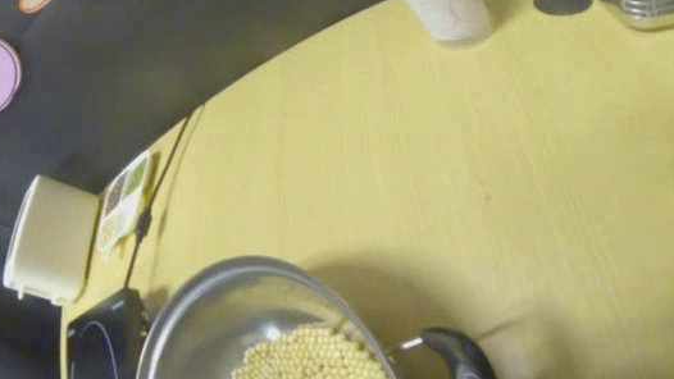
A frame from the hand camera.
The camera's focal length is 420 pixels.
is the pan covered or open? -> It's open, with no lid on it.
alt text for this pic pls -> A metal pan of small pale yellow balls sits on a light wood-look table with a dark floor behind.
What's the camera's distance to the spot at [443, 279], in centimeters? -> around 25.0 cm
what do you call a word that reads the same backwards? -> a palindrome
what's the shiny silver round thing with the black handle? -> a metal pan
